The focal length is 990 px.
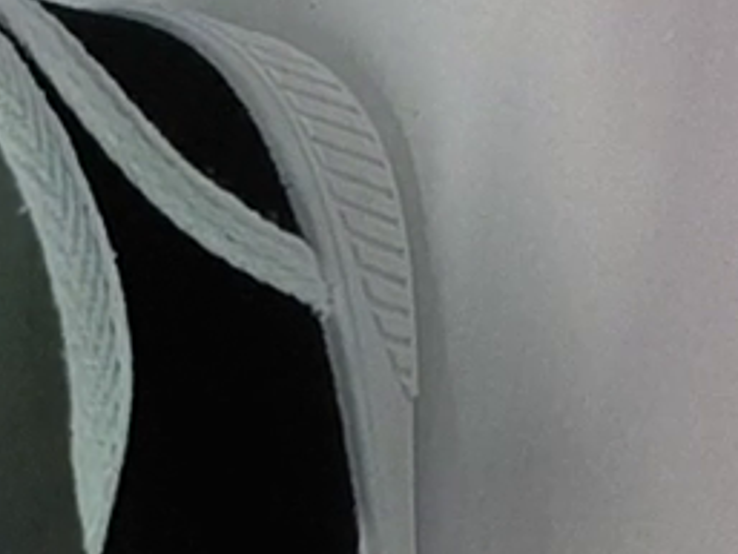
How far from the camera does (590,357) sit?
15.8 centimetres

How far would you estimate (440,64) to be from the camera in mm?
175

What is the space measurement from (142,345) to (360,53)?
92 mm

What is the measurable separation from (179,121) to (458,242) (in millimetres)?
61

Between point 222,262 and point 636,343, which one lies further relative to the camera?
point 636,343

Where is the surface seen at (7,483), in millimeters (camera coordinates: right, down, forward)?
(-59, 34, 151)

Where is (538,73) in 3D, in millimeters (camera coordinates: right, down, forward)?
(30, -35, 169)

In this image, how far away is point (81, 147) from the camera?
0.353ft

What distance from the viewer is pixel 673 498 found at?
15.0cm

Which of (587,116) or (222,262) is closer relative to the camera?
(222,262)

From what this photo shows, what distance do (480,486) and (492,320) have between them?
0.027 m

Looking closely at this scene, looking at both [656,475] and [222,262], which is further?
[656,475]

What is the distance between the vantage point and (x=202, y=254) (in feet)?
0.372

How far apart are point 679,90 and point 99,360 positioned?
0.357 ft

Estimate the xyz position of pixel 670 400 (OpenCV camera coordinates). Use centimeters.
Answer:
(4.9, 1.9, 15.3)

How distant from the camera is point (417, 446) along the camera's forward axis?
163 mm

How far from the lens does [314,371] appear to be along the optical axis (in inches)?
4.76

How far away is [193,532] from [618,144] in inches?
3.86

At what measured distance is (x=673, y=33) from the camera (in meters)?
0.163

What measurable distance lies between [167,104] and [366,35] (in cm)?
6.6

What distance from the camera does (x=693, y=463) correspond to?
0.150 metres
